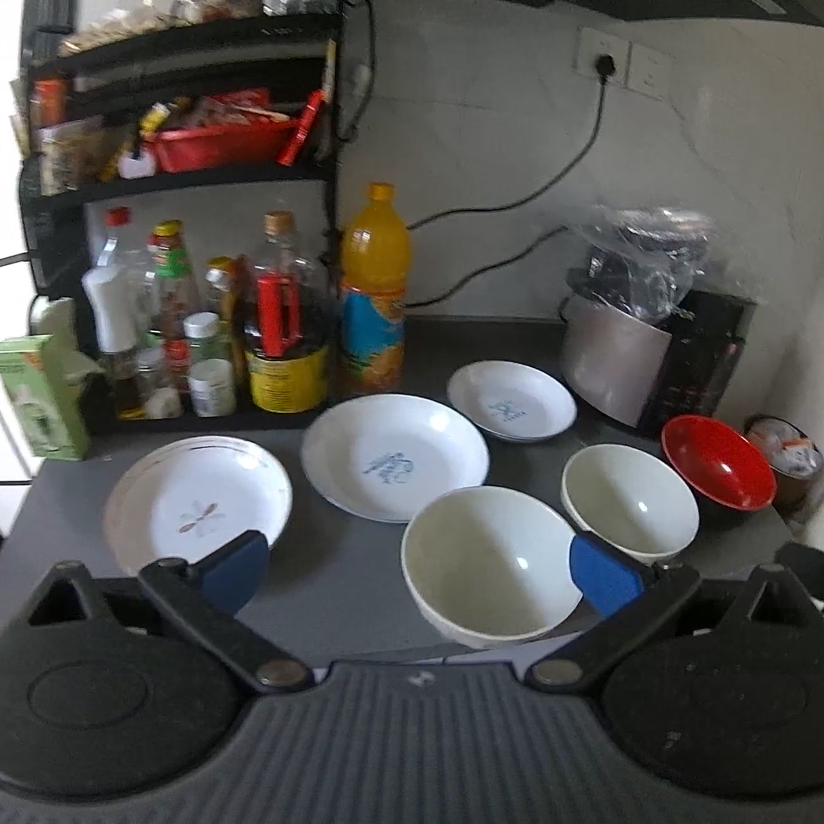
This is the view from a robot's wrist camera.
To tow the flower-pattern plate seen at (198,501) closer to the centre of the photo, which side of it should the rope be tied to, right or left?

right

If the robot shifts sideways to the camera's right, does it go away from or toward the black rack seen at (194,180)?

away from

